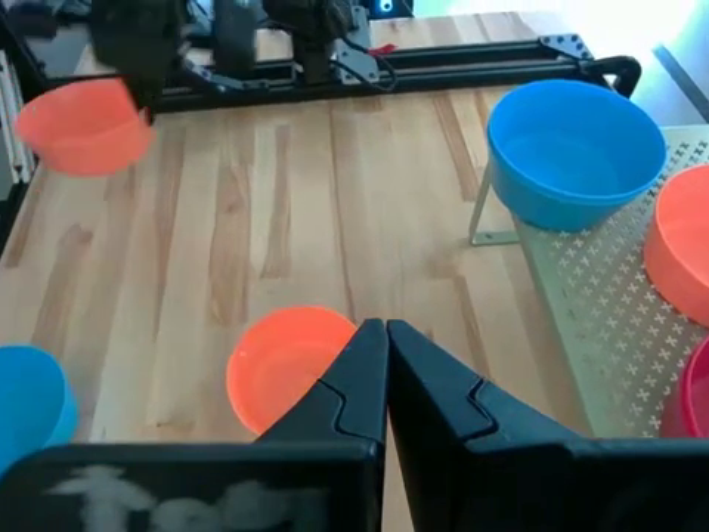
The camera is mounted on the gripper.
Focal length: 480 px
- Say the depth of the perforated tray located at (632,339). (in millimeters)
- Looks like 303 mm.
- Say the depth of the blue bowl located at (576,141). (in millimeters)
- Looks like 376 mm.
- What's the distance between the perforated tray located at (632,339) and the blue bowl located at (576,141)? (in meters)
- About 0.16 m, straight-line.
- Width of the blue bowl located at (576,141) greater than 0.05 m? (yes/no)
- yes
